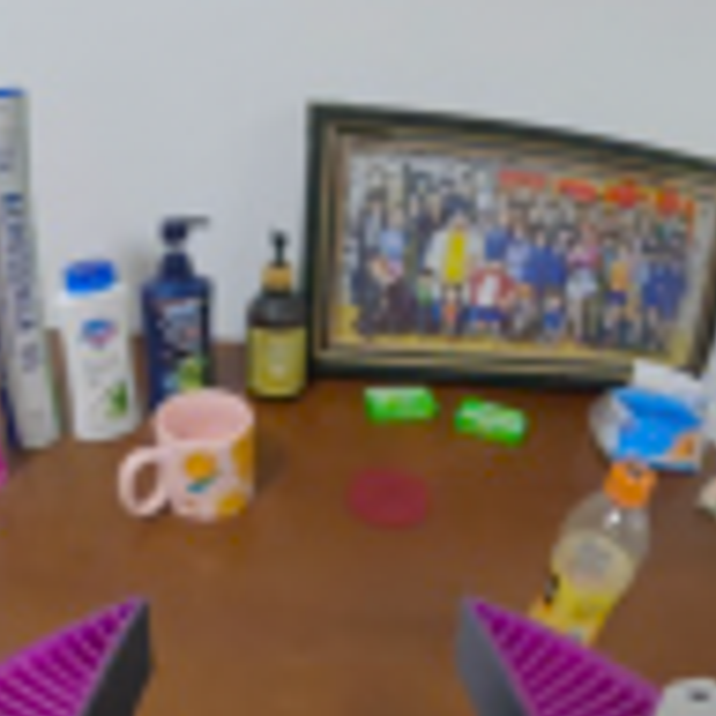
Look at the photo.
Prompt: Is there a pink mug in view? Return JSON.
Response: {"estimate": true}

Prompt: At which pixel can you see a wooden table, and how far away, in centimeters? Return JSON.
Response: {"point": [294, 652], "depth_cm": 50}

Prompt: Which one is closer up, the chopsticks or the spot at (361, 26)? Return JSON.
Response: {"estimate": null}

